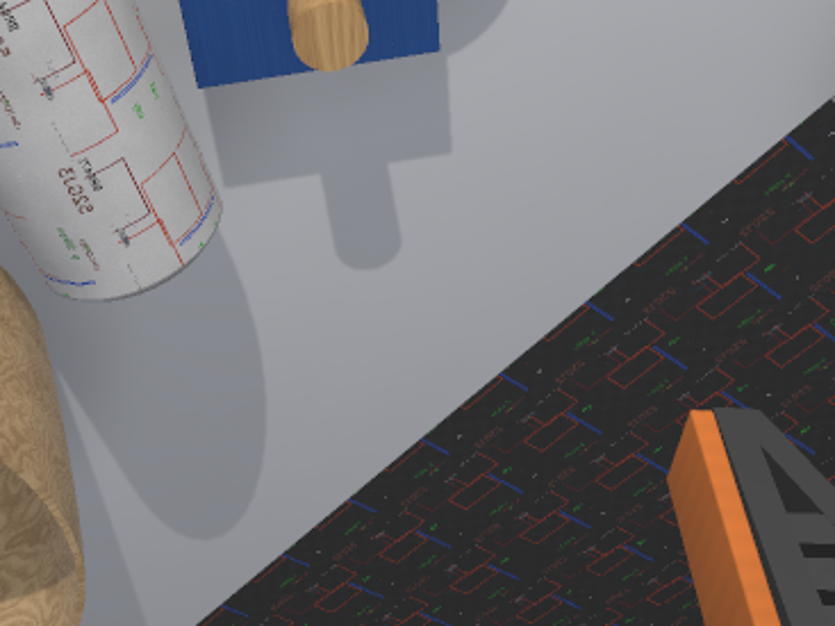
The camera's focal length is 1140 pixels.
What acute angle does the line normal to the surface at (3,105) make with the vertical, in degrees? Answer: 10
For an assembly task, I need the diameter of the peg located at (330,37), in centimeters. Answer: 2
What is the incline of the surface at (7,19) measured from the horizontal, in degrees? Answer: 13
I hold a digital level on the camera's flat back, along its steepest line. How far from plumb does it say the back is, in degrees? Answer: 47
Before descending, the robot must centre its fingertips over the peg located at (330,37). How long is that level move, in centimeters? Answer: 9
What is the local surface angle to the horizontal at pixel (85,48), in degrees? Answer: 39
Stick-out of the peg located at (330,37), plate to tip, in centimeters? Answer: 2
